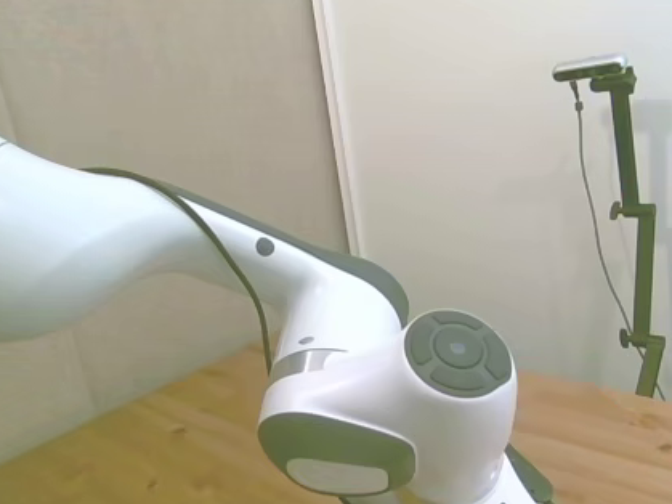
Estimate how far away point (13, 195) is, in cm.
33.1
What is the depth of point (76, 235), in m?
0.347
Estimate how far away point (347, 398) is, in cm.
40.5
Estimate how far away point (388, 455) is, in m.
0.404
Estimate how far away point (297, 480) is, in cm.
43.4
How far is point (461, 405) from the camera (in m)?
0.385
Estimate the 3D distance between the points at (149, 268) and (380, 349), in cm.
16.3
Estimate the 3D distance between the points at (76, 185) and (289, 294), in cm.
17.8
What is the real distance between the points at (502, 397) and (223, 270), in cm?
22.1
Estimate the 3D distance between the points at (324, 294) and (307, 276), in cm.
2.1
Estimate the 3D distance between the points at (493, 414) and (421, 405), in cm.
4.6
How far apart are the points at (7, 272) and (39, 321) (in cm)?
3.6
